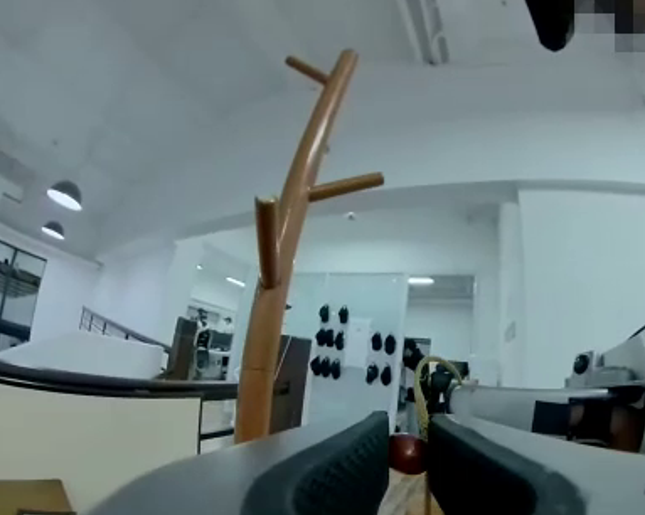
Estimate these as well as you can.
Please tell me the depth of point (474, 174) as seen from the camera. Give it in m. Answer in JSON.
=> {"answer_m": 1.17}
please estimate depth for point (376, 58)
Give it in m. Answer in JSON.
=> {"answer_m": 1.98}
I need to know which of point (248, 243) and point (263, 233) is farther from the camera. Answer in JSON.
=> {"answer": "point (248, 243)"}
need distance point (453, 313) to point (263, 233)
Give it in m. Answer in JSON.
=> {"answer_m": 4.33}
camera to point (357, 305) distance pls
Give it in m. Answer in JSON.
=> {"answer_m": 3.48}
